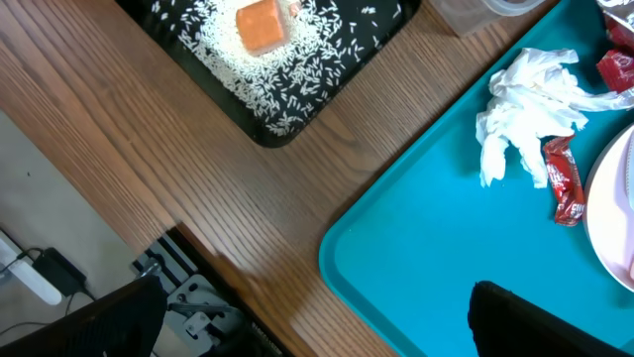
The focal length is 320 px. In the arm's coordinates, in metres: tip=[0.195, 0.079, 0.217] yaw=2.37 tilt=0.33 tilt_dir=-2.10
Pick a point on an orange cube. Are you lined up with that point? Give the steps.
Orange cube: pixel (261, 24)
Where the gripper would land: (334, 181)
Gap right in the picture ~ -0.065 m
Gap up in the picture ~ 0.139 m
Picture right, in the arm's axes = (cos(yaw), sin(yaw)) = (cos(2.37), sin(2.37)) = (-0.717, 0.697)
Picture up, in the arm's axes = (-sin(yaw), cos(yaw)) = (-0.697, -0.717)
Move = gap right * picture right + gap up * picture up = -0.065 * (-0.717, 0.697) + 0.139 * (-0.697, -0.717) = (-0.050, -0.145) m
Target = tip + move = (0.195, 0.079) + (-0.050, -0.145) = (0.145, -0.066) m
Length of the move = sqrt((-0.050)**2 + (-0.145)**2) = 0.153 m
Lined up (within 0.02 m)? 0.153 >= 0.02, so no
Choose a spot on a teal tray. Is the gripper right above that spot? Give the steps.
Teal tray: pixel (437, 233)
Where the gripper would land: (334, 181)
Gap right in the picture ~ 0.101 m
Gap up in the picture ~ -0.047 m
Picture right, in the arm's axes = (cos(yaw), sin(yaw)) = (cos(2.37), sin(2.37)) = (-0.717, 0.697)
Picture up, in the arm's axes = (-sin(yaw), cos(yaw)) = (-0.697, -0.717)
Move = gap right * picture right + gap up * picture up = 0.101 * (-0.717, 0.697) + (-0.047) * (-0.697, -0.717) = (-0.040, 0.104) m
Target = tip + move = (0.195, 0.079) + (-0.040, 0.104) = (0.155, 0.183) m
Length of the move = sqrt((-0.040)**2 + 0.104**2) = 0.111 m
Lined up (within 0.02 m)? 0.111 >= 0.02, so no
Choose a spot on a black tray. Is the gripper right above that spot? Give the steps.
Black tray: pixel (264, 130)
Where the gripper would land: (334, 181)
Gap right in the picture ~ -0.069 m
Gap up in the picture ~ 0.049 m
Picture right, in the arm's axes = (cos(yaw), sin(yaw)) = (cos(2.37), sin(2.37)) = (-0.717, 0.697)
Picture up, in the arm's axes = (-sin(yaw), cos(yaw)) = (-0.697, -0.717)
Move = gap right * picture right + gap up * picture up = -0.069 * (-0.717, 0.697) + 0.049 * (-0.697, -0.717) = (0.015, -0.083) m
Target = tip + move = (0.195, 0.079) + (0.015, -0.083) = (0.210, -0.004) m
Length of the move = sqrt(0.015**2 + (-0.083)**2) = 0.084 m
Lined up (within 0.02 m)? 0.084 >= 0.02, so no
